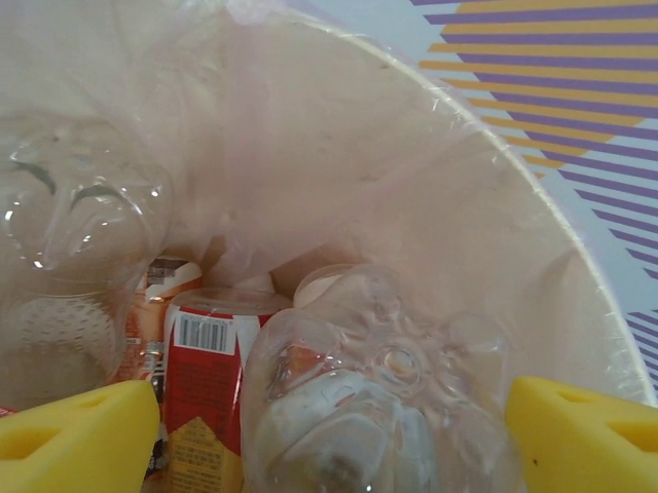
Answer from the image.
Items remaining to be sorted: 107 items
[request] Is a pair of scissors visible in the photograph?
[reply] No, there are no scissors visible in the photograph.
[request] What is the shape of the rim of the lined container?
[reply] Curved, apparently round
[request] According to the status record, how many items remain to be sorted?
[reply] There are 107 items remaining to be sorted.
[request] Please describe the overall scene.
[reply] The view looks down into a pale round container lined with a translucent plastic bag. Inside are clear plastic bottles and some printed containers, including a red and gold one with a barcode. Yellow gripper fingers appear at the lower left and lower right, and a surface with purple and orange stripes is visible outside the container.
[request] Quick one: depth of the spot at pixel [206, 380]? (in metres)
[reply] Approximately 0.211 m
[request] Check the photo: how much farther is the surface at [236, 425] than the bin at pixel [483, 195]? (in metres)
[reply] Approximately 0.057 m
